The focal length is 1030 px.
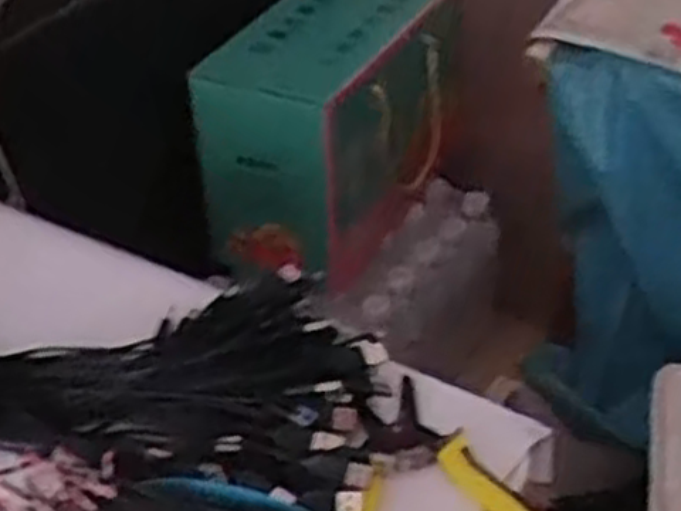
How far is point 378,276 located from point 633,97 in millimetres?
368

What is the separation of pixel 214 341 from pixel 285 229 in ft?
1.69

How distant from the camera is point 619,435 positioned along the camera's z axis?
1007 mm

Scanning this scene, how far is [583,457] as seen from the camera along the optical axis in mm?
993

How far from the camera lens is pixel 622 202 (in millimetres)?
901

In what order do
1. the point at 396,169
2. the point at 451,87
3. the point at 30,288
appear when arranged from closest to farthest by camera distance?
the point at 30,288 < the point at 396,169 < the point at 451,87

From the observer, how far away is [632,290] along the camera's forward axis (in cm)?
94.5

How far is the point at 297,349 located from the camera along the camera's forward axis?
1.895 feet

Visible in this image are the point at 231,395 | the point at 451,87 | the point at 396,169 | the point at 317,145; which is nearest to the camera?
the point at 231,395

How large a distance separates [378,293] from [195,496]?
640mm

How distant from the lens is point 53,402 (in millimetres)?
572

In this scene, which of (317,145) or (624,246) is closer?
(624,246)

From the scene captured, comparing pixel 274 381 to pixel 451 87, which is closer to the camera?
pixel 274 381

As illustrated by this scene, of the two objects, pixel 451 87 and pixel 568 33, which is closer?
pixel 568 33

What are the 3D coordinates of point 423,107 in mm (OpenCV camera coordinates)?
(91, -163, 1168)

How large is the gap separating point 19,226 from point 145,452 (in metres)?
0.28

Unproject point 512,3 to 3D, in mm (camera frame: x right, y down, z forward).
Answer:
(205, -299, 1270)

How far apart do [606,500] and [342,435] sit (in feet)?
1.77

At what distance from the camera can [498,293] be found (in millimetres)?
1338

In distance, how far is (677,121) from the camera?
2.812ft

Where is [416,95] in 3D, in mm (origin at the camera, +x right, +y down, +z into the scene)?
(82, -172, 1145)

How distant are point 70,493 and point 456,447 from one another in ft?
0.68

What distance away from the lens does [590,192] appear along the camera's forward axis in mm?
908
